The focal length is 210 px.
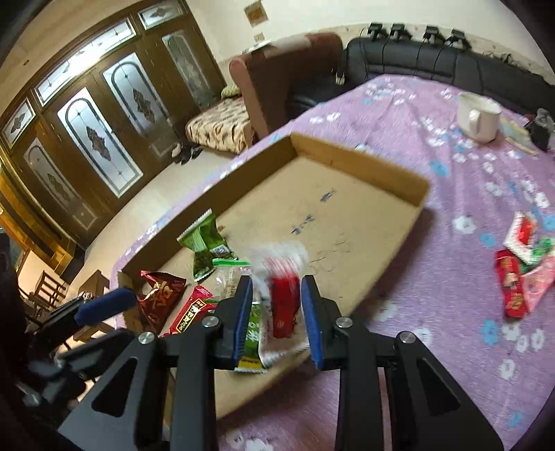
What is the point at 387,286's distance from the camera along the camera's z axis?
0.493 feet

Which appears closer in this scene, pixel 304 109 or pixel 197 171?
pixel 304 109

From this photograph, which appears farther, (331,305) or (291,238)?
(291,238)

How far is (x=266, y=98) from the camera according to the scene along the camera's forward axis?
1112 mm

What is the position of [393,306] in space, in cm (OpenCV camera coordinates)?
(9.0, 6.0, 13.8)

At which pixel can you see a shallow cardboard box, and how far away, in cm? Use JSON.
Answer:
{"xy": [364, 162], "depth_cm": 20.9}

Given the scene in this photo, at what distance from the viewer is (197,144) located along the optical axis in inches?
97.34

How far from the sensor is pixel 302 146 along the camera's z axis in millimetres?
275

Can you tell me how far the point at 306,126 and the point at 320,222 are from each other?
223 millimetres

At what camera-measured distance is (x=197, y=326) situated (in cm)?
7.3

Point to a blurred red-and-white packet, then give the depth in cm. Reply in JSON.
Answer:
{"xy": [284, 295], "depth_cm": 11.5}

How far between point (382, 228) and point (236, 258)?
0.471ft

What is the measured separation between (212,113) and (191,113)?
0.693 meters

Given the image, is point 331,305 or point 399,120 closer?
point 331,305

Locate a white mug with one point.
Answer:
(478, 115)

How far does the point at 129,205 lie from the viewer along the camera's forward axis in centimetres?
235.4

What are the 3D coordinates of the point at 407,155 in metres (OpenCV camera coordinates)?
(0.172, -0.097, 0.229)

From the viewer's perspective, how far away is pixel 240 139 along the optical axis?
1.523m

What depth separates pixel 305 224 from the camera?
0.211 metres

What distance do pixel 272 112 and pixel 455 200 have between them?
49.70 inches
